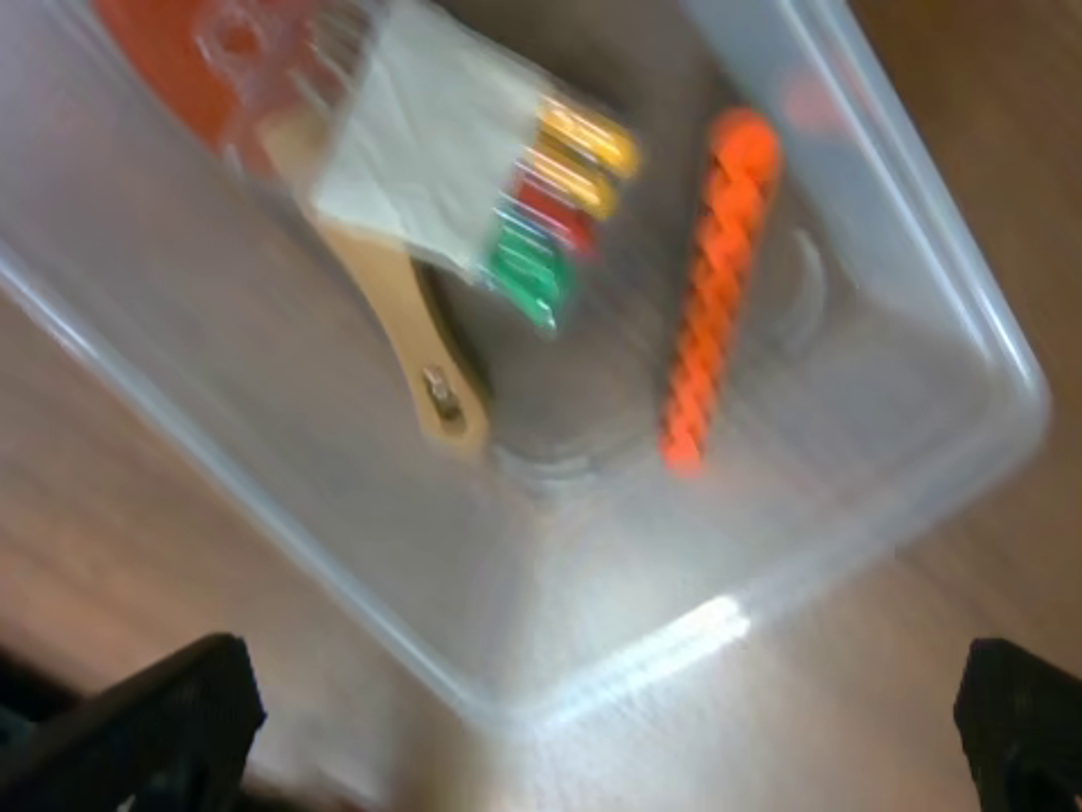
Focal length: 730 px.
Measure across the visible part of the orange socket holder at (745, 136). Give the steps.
Real size ≈ 13.6 cm
Opposite edges: (692, 472), (752, 112)
Size in pixels = √((752 - 692)² + (472 - 112)²) = 365 px
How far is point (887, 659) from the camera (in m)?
0.34
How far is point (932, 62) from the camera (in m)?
0.24
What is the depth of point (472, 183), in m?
0.22
